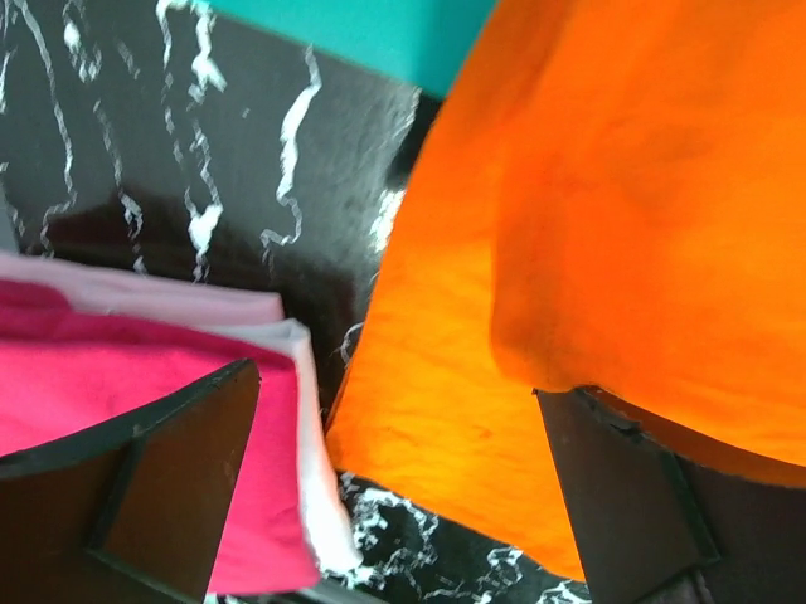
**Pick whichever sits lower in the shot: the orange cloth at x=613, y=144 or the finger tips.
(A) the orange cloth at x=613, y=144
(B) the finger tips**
(B) the finger tips

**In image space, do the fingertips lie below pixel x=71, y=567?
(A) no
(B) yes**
(A) no

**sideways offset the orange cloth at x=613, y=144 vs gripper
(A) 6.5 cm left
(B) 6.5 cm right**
(B) 6.5 cm right

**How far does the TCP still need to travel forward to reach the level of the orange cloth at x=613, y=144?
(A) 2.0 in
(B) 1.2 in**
(A) 2.0 in

